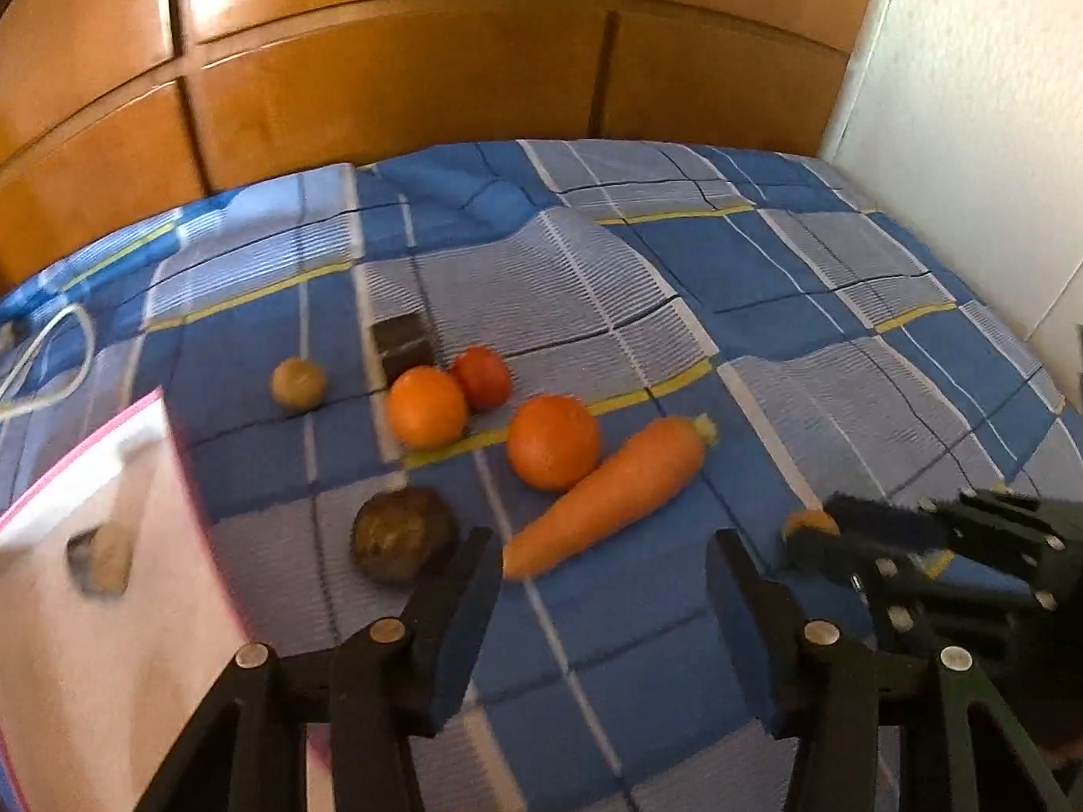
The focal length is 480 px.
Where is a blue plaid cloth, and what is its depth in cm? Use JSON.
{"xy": [742, 289], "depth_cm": 31.7}
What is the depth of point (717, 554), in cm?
10.2
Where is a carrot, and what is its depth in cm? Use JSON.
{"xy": [651, 468], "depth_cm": 18.8}
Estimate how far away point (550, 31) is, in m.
0.333
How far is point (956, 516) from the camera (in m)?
0.155
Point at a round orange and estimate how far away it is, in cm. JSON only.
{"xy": [552, 436], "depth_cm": 18.5}
